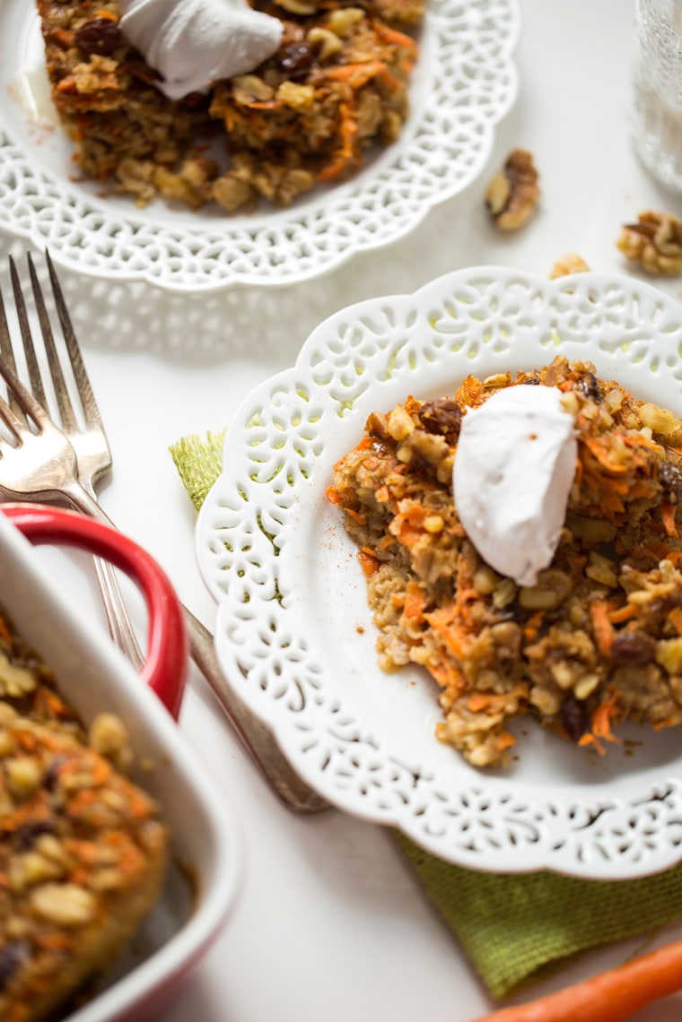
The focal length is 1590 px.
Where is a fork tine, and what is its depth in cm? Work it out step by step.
Position in the image: (74, 351)
Endpoints: (45, 252), (102, 431)
Apparent size = sqrt((102 - 45)^2 + (431 - 252)^2) = 188 px
True size: about 5.6 cm
Distance from the camera = focal length * true size / apparent size = 1590 * 5.6 / 188 = 47.4 cm
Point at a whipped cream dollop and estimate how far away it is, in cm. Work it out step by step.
Position in the image: (516, 479)
Endpoints: (511, 576), (520, 385)
Apparent size = sqrt((520 - 511)^2 + (576 - 385)^2) = 191 px
True size: about 4.9 cm
Distance from the camera = focal length * true size / apparent size = 1590 * 4.9 / 191 = 40.8 cm
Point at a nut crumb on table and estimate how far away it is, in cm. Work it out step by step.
Position in the image: (513, 191)
Endpoints: (504, 230), (523, 150)
Apparent size = sqrt((523 - 504)^2 + (230 - 150)^2) = 82 px
True size: about 2.7 cm
Distance from the camera = focal length * true size / apparent size = 1590 * 2.7 / 82 = 52.4 cm
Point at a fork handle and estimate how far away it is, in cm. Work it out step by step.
Position in the image: (227, 697)
Endpoints: (77, 482), (310, 810)
Apparent size = sqrt((310 - 77)^2 + (810 - 482)^2) = 402 px
True size: about 10.6 cm
Distance from the camera = focal length * true size / apparent size = 1590 * 10.6 / 402 = 41.9 cm
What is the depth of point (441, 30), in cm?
51.8
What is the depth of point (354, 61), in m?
0.499
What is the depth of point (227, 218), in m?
0.497
